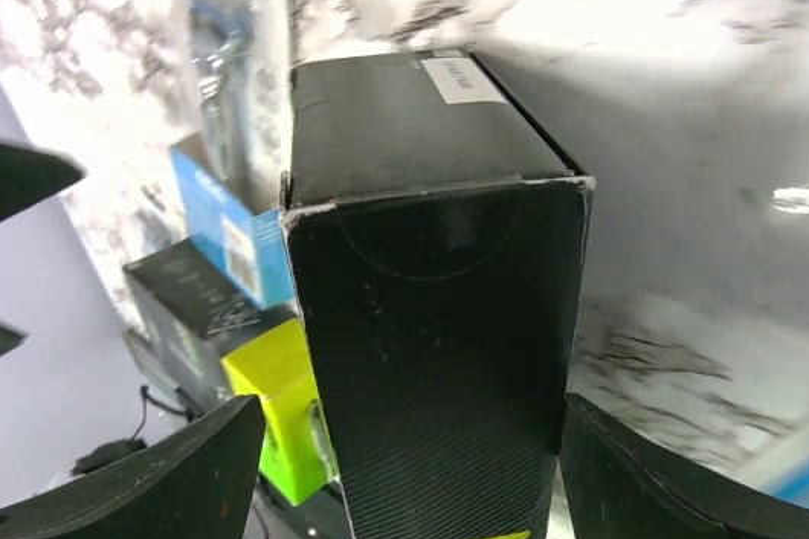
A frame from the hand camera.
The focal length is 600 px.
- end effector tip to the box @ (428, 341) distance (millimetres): 36
